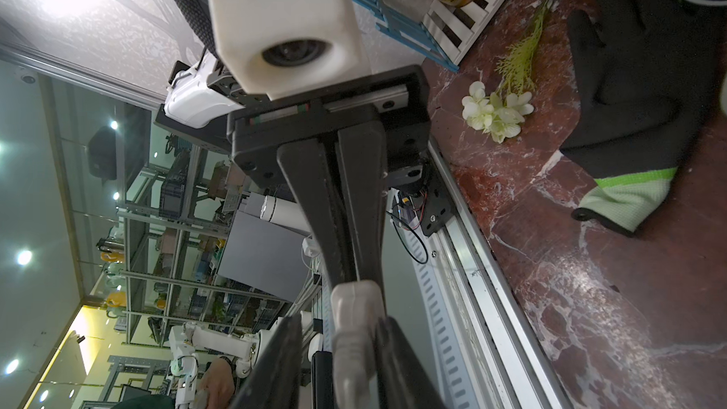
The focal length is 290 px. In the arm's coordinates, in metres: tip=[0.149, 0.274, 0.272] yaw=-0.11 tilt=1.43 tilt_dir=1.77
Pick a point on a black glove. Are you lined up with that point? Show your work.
Black glove: pixel (646, 64)
Where the gripper would land if it went straight down: (339, 328)
Error right in the picture: about 0.099 m
Error up in the picture: about 0.207 m
Picture right, in the arm's axes = (cos(yaw), sin(yaw)) = (cos(-0.11), sin(-0.11)) = (0.994, -0.110)
Picture up, in the arm's axes = (-sin(yaw), cos(yaw)) = (0.110, 0.994)
Move = error right * picture right + error up * picture up = 0.099 * (0.994, -0.110) + 0.207 * (0.110, 0.994) = (0.121, 0.195) m
Target = tip + move = (0.149, 0.274) + (0.121, 0.195) = (0.270, 0.469) m
Length of the move = sqrt(0.121^2 + 0.195^2) = 0.229 m
Lined up (within 0.02 m)? 0.229 >= 0.02, so no
